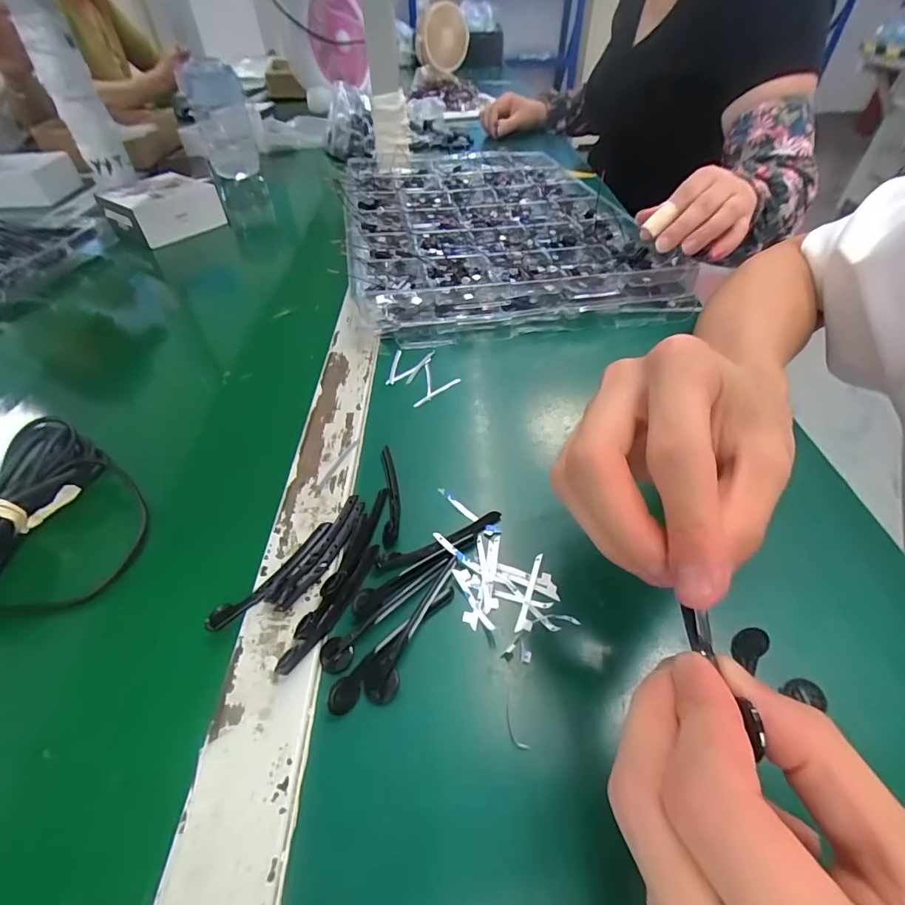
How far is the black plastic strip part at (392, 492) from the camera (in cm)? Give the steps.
Edges: (388, 446), (389, 550)
Real size ≈ 6.1 cm
Apparent size = sqrt((389 - 388)^2 + (550 - 446)^2) = 104 px
Focal length ≈ 450 px
Depth = focal length * real size / apparent size = 450 * 6.1 / 104 = 26.4 cm
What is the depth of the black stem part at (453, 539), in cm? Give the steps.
Edges: (378, 568), (500, 519)
Real size ≈ 7.0 cm
Apparent size = sqrt((500 - 378)^2 + (568 - 519)^2) = 131 px
Depth = focal length * real size / apparent size = 450 * 7.0 / 131 = 24.0 cm
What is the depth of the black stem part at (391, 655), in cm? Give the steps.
Edges: (449, 559), (381, 705)
Real size ≈ 7.5 cm
Apparent size = sqrt((449 - 381)^2 + (705 - 559)^2) = 161 px
Depth = focal length * real size / apparent size = 450 * 7.5 / 161 = 21.0 cm
